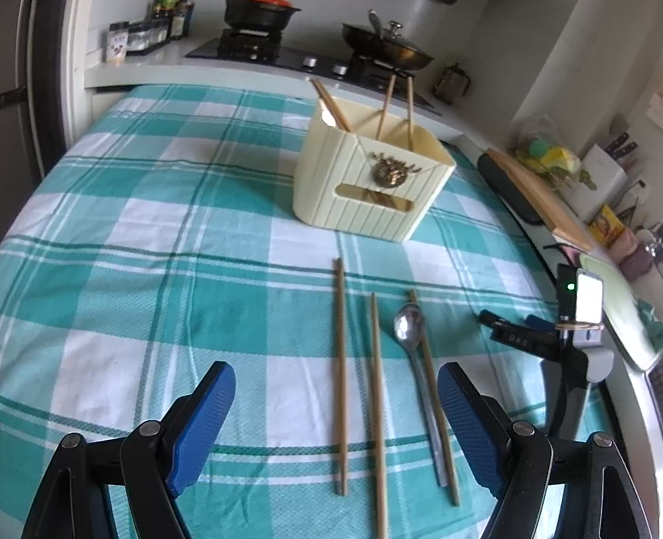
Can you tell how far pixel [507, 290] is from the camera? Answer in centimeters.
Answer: That's 41 cm.
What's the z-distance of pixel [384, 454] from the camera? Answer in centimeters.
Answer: Approximately 20 cm.
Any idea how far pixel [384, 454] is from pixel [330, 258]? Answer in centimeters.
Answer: Close to 21 cm.
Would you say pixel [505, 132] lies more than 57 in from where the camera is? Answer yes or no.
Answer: no
